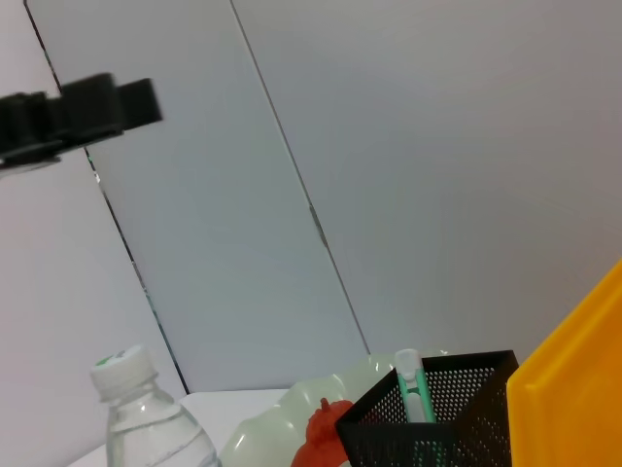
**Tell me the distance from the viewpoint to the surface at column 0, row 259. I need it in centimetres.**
As far as I can tell, the surface at column 0, row 259 is 82.4cm from the camera.

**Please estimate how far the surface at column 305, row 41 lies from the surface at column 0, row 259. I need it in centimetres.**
The distance separating the surface at column 305, row 41 and the surface at column 0, row 259 is roughly 53.7cm.

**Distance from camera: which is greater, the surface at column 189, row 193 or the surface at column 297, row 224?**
Looking at the surface at column 189, row 193 and the surface at column 297, row 224, the one further back is the surface at column 189, row 193.

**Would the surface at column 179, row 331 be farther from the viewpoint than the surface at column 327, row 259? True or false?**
true

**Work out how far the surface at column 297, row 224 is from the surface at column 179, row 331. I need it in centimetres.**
Measured point to point, the surface at column 297, row 224 and the surface at column 179, row 331 are 34.6cm apart.

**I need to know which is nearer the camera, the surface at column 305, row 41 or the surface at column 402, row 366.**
Of the surface at column 305, row 41 and the surface at column 402, row 366, the shallower in depth is the surface at column 402, row 366.

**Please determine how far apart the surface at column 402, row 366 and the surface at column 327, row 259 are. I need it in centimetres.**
Between the surface at column 402, row 366 and the surface at column 327, row 259, the distance is 32.8cm.

